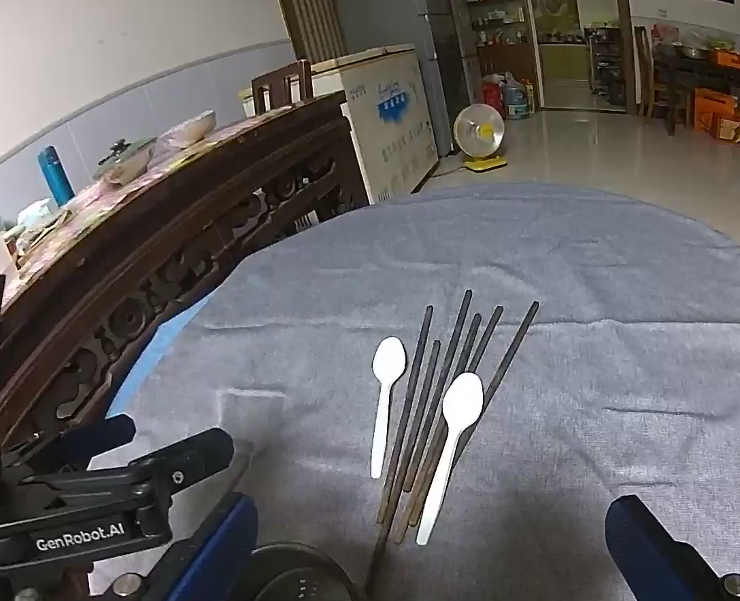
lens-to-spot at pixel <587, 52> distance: 370.2 centimeters.
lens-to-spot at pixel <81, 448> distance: 18.9 centimeters.
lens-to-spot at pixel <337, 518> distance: 27.3 centimeters.
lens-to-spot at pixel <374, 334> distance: 43.6 centimeters.
